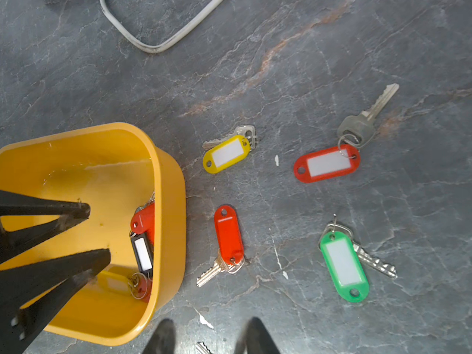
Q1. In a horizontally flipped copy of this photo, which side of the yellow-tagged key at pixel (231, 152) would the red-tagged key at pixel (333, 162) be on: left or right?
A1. left

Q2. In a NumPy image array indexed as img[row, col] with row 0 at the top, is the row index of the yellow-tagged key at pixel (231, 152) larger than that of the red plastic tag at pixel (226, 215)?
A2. no

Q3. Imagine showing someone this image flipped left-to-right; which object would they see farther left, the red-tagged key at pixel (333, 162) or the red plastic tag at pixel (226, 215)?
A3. the red-tagged key

